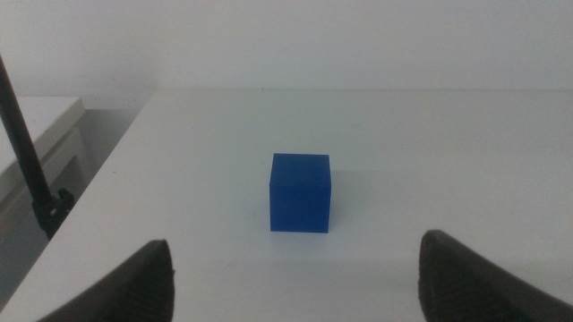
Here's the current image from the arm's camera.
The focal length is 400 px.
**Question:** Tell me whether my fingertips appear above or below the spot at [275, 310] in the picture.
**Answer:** above

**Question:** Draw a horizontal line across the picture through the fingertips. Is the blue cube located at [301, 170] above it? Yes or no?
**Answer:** yes

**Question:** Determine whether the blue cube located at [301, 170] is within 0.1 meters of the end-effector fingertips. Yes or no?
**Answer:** no

